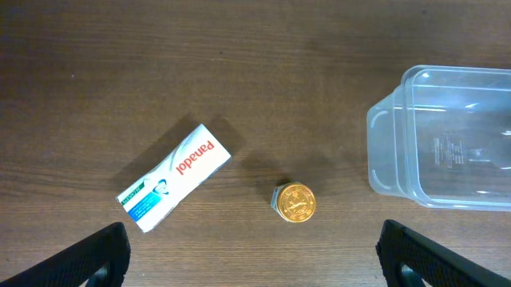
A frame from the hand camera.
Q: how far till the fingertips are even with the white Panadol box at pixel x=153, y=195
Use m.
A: 0.149 metres
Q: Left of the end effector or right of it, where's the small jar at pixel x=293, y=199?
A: right
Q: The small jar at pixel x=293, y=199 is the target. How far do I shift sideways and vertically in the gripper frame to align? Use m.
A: right: 0.038 metres, down: 0.093 metres
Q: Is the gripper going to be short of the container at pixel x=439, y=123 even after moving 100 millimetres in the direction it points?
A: yes
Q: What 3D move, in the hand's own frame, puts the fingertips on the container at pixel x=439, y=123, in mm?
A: right: 242 millimetres, down: 53 millimetres, forward: 247 millimetres
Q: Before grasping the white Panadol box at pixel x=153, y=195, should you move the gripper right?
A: no
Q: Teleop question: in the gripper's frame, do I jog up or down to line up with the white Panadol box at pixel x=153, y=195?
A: down
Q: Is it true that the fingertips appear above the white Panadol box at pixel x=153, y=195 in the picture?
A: no
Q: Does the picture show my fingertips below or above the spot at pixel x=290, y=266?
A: above
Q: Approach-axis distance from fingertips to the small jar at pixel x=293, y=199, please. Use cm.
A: 14.0 centimetres
